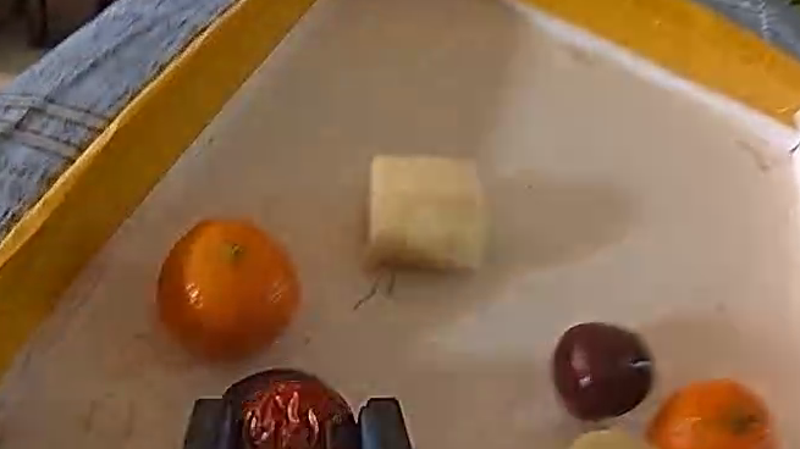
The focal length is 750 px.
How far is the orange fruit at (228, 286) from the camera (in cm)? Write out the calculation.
True size ≈ 3.4 cm
Edge pixels: (177, 338), (275, 240)
Size in pixels = √((275 - 177)² + (338 - 240)²) = 139 px
Depth = focal length · true size / size in pixels = 750 · 3.4 / 139 = 18.3 cm
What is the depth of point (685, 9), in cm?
29.0
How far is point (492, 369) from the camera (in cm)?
20.4
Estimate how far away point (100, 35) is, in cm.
27.0
